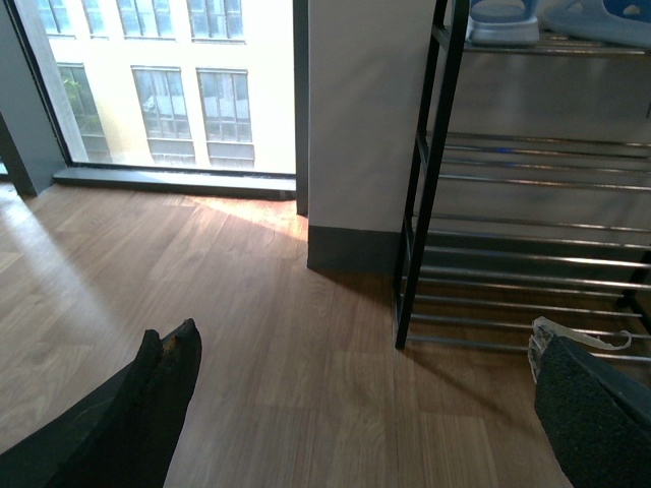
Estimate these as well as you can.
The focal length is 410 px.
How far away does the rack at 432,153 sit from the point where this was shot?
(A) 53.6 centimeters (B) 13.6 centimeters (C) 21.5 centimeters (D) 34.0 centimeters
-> (A) 53.6 centimeters
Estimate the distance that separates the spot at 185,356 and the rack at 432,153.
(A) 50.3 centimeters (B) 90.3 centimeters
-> (A) 50.3 centimeters
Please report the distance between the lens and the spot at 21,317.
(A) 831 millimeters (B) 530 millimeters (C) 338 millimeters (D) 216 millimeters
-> (A) 831 millimeters
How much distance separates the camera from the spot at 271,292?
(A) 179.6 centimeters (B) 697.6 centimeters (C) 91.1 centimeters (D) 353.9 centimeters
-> (C) 91.1 centimeters
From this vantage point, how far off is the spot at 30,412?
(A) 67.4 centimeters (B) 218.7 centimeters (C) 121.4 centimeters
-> (A) 67.4 centimeters
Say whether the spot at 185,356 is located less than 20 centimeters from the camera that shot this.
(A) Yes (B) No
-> (A) Yes
